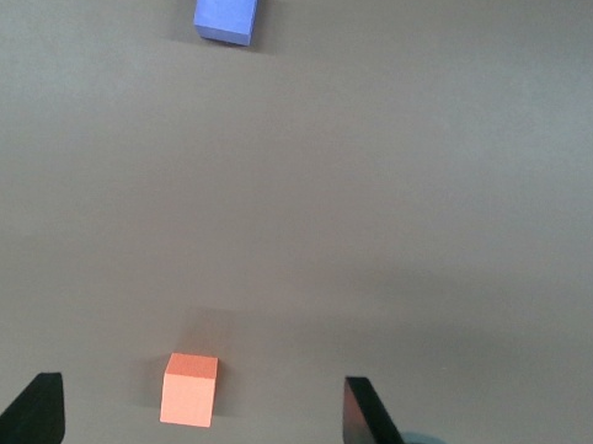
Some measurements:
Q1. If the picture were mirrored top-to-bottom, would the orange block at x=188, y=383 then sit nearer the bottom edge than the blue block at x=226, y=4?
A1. no

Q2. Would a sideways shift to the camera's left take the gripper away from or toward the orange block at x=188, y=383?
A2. toward

